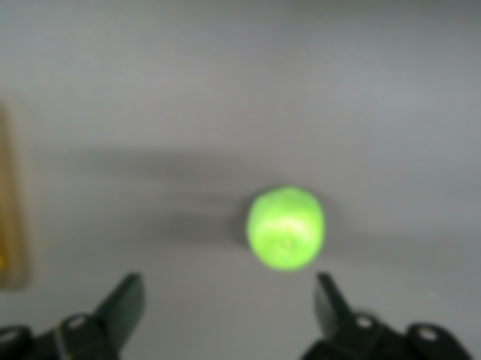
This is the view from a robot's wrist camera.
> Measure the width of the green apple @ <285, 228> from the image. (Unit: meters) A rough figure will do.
0.07 m
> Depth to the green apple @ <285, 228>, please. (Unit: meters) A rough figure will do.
0.25 m
